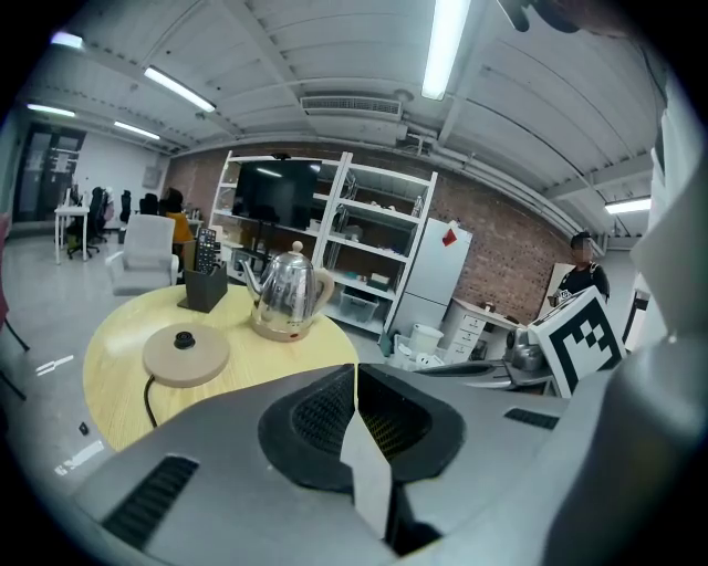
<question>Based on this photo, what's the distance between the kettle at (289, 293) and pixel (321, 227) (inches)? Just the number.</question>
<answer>62.4</answer>
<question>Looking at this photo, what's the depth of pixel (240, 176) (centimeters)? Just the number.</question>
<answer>169.4</answer>
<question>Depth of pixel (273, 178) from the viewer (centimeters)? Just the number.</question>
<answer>157.7</answer>
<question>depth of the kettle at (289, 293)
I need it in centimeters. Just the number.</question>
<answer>34.9</answer>
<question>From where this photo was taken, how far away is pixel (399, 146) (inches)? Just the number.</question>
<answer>77.7</answer>
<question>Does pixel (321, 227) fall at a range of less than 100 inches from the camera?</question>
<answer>Yes</answer>
